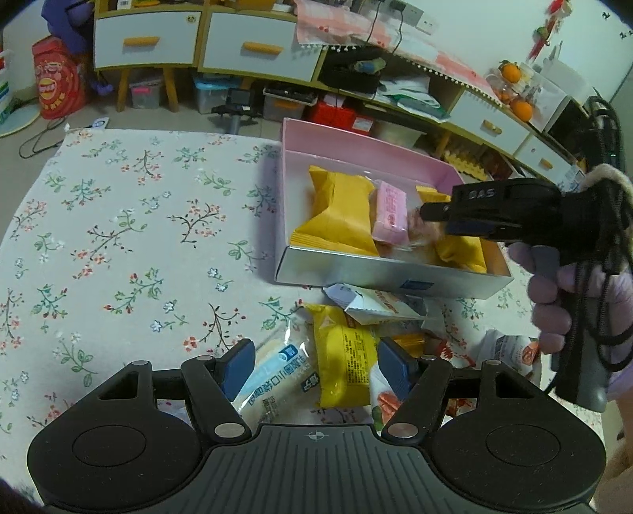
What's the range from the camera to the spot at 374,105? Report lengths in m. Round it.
roughly 0.92 m

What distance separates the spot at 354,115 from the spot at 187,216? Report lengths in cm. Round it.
roughly 91 cm

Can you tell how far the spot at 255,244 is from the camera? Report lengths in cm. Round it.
roughly 25 cm

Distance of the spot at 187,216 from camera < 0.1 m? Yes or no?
no

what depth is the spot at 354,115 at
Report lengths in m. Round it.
roughly 0.95 m

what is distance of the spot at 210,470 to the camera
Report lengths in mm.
roughly 46 mm

